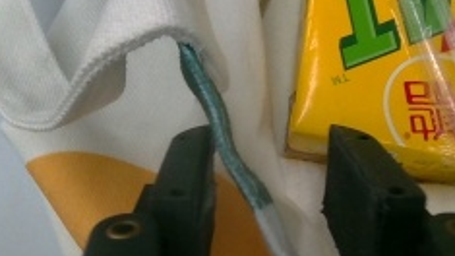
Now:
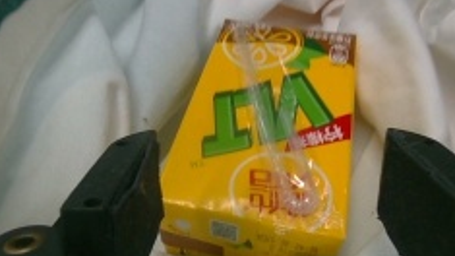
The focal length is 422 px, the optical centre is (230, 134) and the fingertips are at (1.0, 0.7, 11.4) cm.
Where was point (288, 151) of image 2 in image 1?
[446, 51]
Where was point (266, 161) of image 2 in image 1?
[421, 68]
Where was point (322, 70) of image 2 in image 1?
out of view
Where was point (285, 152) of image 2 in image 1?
[442, 52]
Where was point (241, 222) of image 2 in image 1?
[402, 150]
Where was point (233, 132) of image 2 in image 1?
[374, 29]
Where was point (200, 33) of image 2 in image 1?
out of view
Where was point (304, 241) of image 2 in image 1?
out of view
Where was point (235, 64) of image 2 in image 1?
out of view
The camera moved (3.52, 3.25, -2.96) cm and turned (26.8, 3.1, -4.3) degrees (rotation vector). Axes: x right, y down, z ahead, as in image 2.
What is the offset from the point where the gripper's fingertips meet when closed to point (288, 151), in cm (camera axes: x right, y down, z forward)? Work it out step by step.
Match in image 1: (446, 51)
Lens distortion: small
Without the rotation = (446, 51) rotated by (-26.8, -3.1, 4.3) degrees = (421, 268)
Shift in x = 421 - 288 = 133 px
Pixels from centre = 421 - 230 = 191 px
Depth = (focal length * move right - pixels from centre * move ahead) / shift = (422 * 3.52 - 191 * (-2.96)) / 133 = (1485.44 - (-565.36)) / 133 = 2050.8 / 133 = 15.4 cm
Right of the camera = (x - centre x) * depth / focal length = (288 - 230) * 15.4 / 422 = 2.1 cm
Down from the camera = (y - centre y) * depth / focal length = (151 - 134) * 15.4 / 422 = 0.6 cm
From the fingertips = (right, down, depth) - fingertips = (2.1, 0.6, 15.4) - (1.0, 0.7, 11.4) = (1.1, -0.1, 4.0) cm
Is that point where the fingertips would close? no
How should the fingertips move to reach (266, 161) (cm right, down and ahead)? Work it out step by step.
Match in image 1: (421, 68)
Lens distortion: small
Without the rotation = (421, 68) rotated by (-26.8, -3.1, 4.3) degrees = (399, 284)
Shift in x = 399 - 266 = 133 px
Pixels from centre = 399 - 230 = 169 px
Depth = (focal length * move right - pixels from centre * move ahead) / shift = (422 * 3.52 - 169 * (-2.96)) / 133 = (1485.44 - (-500.24)) / 133 = 1985.68 / 133 = 14.9 cm
Right of the camera = (x - centre x) * depth / focal length = (266 - 230) * 14.9 / 422 = 1.3 cm
Down from the camera = (y - centre y) * depth / focal length = (161 - 134) * 14.9 / 422 = 1.0 cm
From the fingertips = (right, down, depth) - fingertips = (1.3, 1.0, 14.9) - (1.0, 0.7, 11.4) = (0.3, 0.3, 3.5) cm
Is that point where the fingertips would close? no
